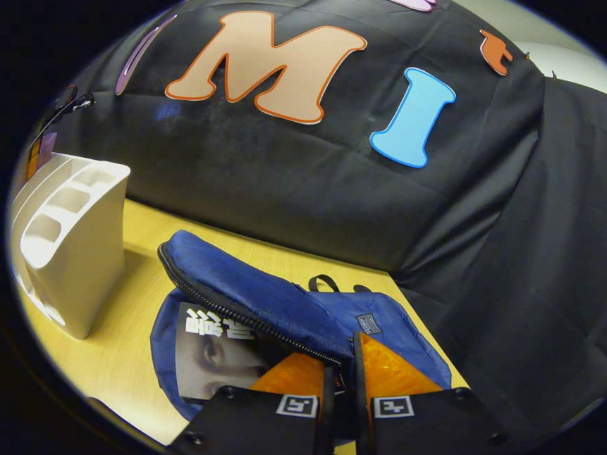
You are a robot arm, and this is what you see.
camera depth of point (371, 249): 626 millimeters
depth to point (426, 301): 709 millimeters
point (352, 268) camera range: 630 millimeters
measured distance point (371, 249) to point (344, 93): 481 millimeters
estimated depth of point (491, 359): 488 millimeters
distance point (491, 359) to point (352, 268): 713 millimeters
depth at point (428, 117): 459 millimeters
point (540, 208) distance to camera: 476 millimeters
